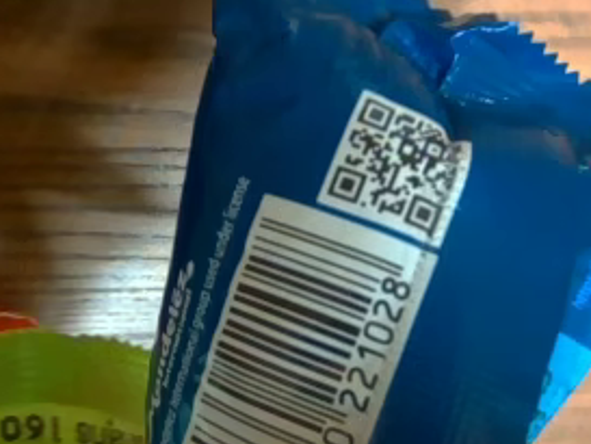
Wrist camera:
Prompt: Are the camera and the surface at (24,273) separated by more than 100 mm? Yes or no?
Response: Yes.

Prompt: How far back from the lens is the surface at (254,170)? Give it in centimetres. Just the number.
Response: 6.5

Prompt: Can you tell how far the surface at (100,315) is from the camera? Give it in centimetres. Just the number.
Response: 16.3

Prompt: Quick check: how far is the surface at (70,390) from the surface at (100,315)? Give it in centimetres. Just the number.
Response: 5.8

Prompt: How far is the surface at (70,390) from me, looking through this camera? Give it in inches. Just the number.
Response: 4.2

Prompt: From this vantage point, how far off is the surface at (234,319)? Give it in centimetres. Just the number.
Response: 6.2

